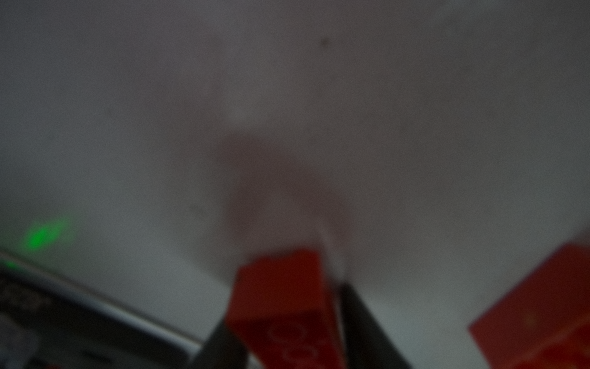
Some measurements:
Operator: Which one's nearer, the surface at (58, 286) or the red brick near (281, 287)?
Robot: red brick near (281, 287)
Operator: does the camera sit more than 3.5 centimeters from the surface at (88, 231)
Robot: Yes.
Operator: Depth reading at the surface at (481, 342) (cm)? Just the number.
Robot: 10.3
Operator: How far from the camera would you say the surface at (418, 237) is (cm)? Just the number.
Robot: 7.8
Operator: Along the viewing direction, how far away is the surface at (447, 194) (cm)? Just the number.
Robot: 6.9
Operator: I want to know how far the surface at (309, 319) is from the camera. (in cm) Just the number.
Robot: 6.9
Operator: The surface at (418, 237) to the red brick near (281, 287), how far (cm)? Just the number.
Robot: 5.4
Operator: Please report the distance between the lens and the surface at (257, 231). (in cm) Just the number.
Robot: 7.7
